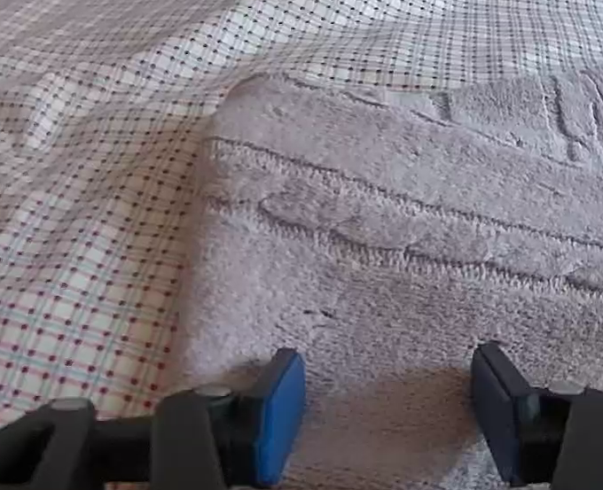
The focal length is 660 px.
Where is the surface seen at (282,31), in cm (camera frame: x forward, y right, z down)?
(33.5, -1.1, -11.1)

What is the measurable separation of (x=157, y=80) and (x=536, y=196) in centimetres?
18.1

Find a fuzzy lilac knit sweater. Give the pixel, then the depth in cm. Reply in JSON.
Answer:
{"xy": [599, 262], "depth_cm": 19.2}

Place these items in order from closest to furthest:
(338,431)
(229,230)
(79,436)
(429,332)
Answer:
(79,436) < (338,431) < (429,332) < (229,230)

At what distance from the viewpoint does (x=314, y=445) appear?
14.7 cm

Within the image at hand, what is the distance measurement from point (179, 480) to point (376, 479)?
71 mm

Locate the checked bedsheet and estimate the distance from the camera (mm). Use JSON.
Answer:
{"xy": [21, 101], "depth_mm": 291}

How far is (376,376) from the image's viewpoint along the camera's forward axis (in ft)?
0.533

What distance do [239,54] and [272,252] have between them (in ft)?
0.522

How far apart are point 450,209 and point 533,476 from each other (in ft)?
0.409

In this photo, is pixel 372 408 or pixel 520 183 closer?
pixel 372 408

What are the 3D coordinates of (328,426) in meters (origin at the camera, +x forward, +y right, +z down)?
(0.150, 0.006, 0.042)

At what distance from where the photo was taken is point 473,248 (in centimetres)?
19.8

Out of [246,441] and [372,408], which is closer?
[246,441]

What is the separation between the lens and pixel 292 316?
17.9cm

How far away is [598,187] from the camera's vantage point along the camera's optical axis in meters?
0.221

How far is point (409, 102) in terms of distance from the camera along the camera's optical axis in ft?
0.872

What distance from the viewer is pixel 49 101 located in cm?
29.1

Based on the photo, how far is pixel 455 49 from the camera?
322mm
